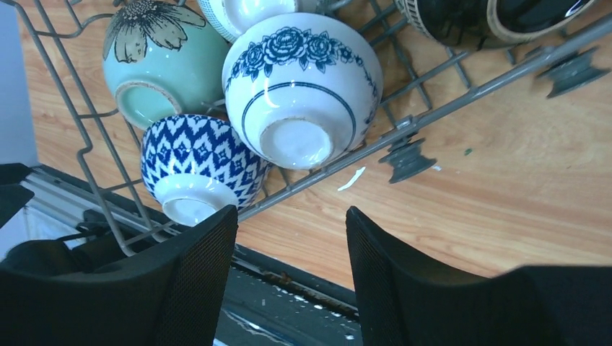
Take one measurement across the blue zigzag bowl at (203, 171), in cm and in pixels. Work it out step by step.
Physical size ~ 9.2 cm
Edges: (152, 124), (233, 204)
Size in pixels = sqrt((233 - 152)**2 + (204 - 124)**2) = 114 px
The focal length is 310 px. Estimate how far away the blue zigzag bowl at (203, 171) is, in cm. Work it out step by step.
Depth = focal length * physical size / size in pixels = 310 * 9.2 / 114 = 25.0 cm
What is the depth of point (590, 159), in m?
0.201
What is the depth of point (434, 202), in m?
0.251
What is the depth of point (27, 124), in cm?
54.5
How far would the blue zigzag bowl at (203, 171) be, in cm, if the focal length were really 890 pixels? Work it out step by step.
Depth = focal length * physical size / size in pixels = 890 * 9.2 / 114 = 71.8 cm
